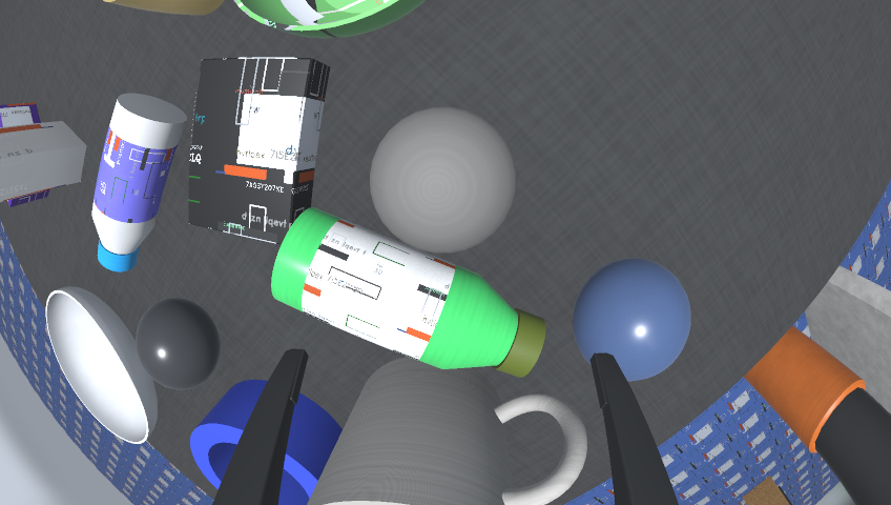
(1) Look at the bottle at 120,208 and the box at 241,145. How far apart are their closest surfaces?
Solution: ~1.3 centimeters
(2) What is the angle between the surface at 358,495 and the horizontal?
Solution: ~89 degrees
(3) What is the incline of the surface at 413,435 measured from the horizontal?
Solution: ~88 degrees
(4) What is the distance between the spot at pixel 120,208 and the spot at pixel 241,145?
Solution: ~8.6 centimeters
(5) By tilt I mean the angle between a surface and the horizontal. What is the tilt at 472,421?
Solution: ~88 degrees
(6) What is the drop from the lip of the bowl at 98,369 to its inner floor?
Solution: ~3.9 centimeters
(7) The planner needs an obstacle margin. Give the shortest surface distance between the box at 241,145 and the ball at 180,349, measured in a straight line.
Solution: ~4.9 centimeters
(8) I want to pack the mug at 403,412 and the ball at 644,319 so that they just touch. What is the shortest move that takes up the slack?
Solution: ~2.0 centimeters
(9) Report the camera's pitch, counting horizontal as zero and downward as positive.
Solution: ~73 degrees
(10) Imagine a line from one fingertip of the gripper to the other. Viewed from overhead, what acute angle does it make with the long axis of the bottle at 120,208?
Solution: ~58 degrees
